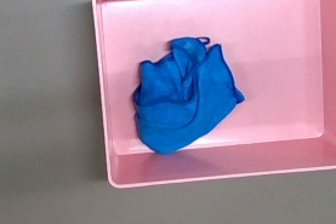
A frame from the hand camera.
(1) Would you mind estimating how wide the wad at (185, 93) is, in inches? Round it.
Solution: Around 5 in across.
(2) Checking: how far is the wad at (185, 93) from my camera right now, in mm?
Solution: Approximately 626 mm.
